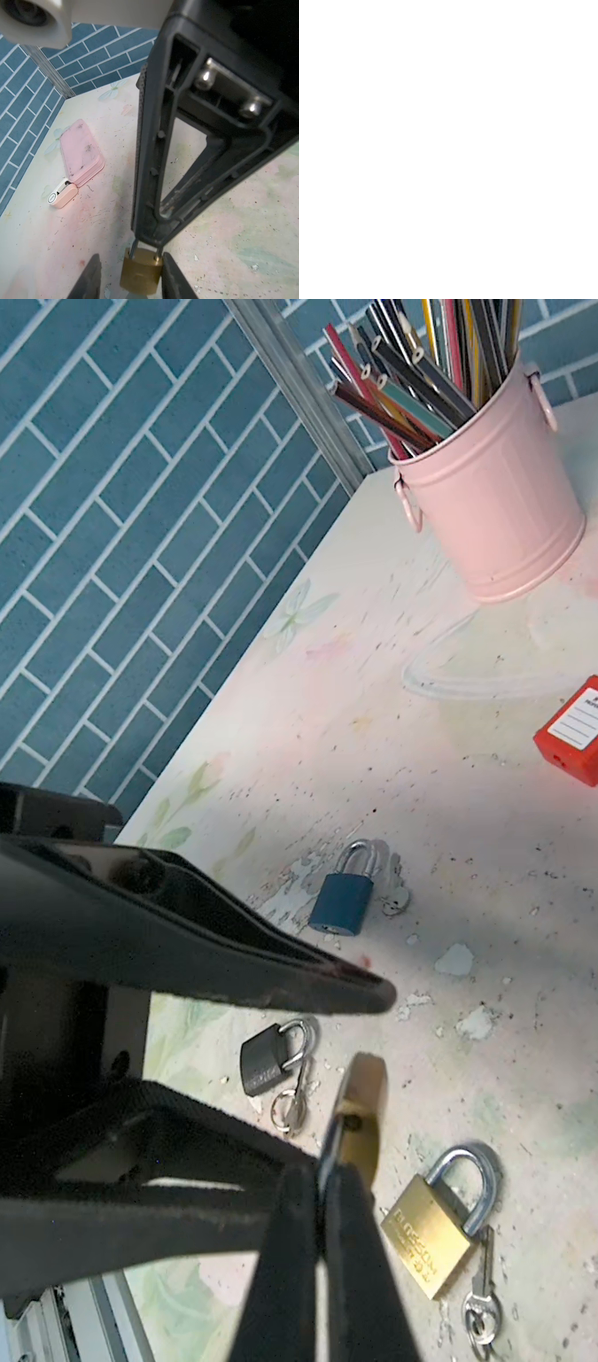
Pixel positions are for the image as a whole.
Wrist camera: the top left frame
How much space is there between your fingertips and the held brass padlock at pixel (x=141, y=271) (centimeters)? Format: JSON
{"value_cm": 1.0}
